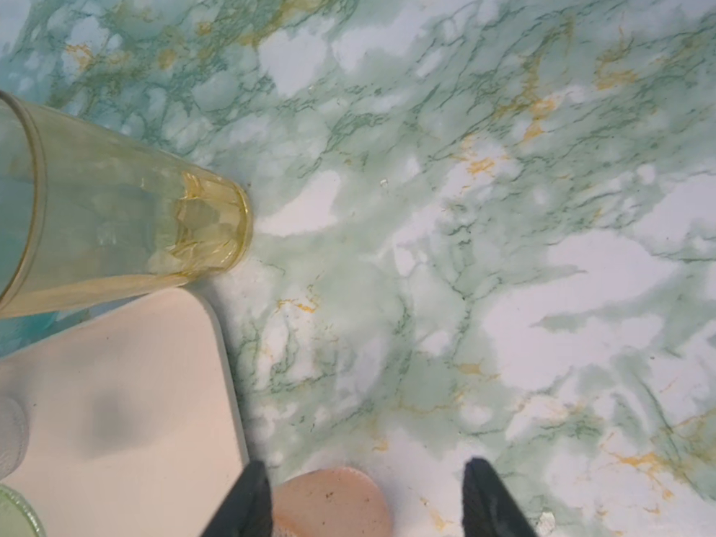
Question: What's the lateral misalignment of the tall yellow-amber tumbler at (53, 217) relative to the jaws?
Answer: Just about 4.3 in to the left.

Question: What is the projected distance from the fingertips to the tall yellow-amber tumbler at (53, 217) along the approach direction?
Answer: It's 3.6 in.

